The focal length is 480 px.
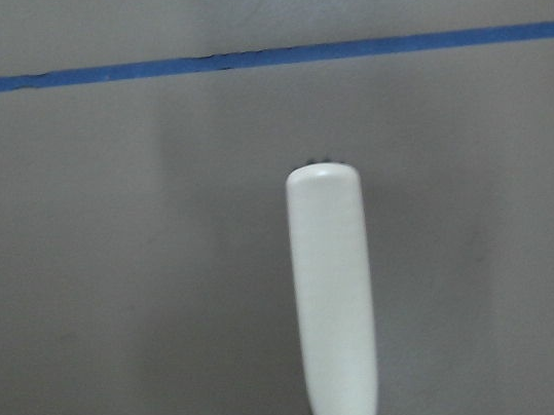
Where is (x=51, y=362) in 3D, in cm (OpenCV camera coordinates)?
(-15.1, 10.4, 32.3)

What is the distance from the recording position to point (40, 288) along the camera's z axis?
32.2 centimetres

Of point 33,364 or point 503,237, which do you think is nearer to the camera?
point 503,237

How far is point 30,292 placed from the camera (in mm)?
323

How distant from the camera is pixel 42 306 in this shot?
0.322 metres

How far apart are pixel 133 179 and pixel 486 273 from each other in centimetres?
23.4

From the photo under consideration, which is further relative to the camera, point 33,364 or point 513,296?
point 33,364

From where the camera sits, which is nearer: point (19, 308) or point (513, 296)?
point (513, 296)

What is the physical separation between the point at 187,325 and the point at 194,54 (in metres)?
0.175

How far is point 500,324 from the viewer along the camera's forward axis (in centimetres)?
29.3

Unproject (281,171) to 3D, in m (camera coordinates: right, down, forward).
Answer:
(0.003, -0.023, 0.304)

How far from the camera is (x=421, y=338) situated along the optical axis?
0.298 metres

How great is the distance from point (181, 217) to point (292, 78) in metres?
0.114

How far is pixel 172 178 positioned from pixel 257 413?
0.163 meters

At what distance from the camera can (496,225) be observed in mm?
292

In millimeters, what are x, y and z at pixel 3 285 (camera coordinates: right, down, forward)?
(-184, 52, 324)

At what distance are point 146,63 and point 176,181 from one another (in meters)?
0.078

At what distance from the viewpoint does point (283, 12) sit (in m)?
0.301

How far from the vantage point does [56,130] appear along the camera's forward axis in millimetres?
317

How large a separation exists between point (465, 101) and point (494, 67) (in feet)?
0.089

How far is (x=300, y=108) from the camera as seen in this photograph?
0.989 ft
